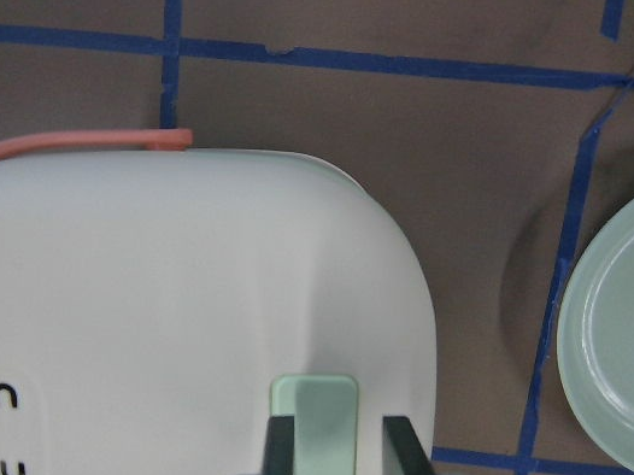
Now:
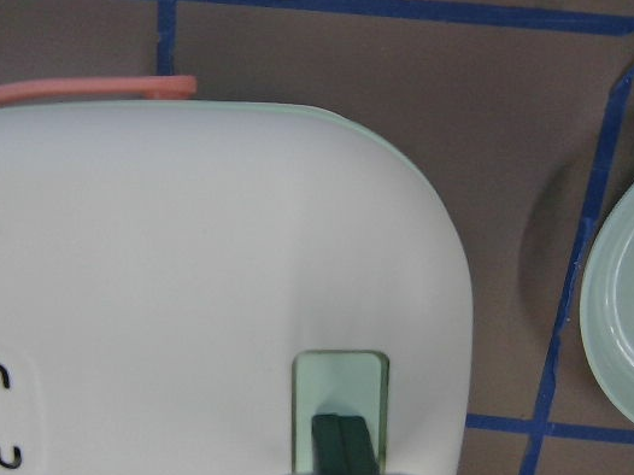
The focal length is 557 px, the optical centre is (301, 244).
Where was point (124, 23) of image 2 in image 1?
[130, 75]
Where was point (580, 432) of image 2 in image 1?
[564, 468]
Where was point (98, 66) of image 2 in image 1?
[104, 114]
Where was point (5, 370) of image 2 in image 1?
[14, 391]
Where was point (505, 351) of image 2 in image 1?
[489, 387]
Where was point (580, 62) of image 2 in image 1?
[551, 114]
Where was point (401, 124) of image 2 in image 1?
[387, 170]
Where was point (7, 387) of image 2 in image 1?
[15, 407]
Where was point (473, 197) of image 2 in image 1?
[454, 238]
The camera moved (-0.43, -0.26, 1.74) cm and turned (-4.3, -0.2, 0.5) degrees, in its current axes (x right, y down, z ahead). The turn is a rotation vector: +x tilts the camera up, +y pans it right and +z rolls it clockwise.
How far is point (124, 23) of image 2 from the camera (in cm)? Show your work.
In image 1: (130, 75)
Lens distortion: small
Corrected for the turn = (130, 75) rotated by (4.3, 0.2, -0.5) degrees = (126, 30)
Shift in y = 30 - 23 = 7 px, too small to triangulate
Depth by eye ~ 30.0 cm
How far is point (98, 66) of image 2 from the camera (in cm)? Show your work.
In image 1: (104, 114)
Lens distortion: small
Corrected for the turn = (104, 114) rotated by (4.3, 0.2, -0.5) degrees = (101, 71)
Shift in y = 71 - 66 = 5 px, too small to triangulate
Depth by eye ~ 30.7 cm
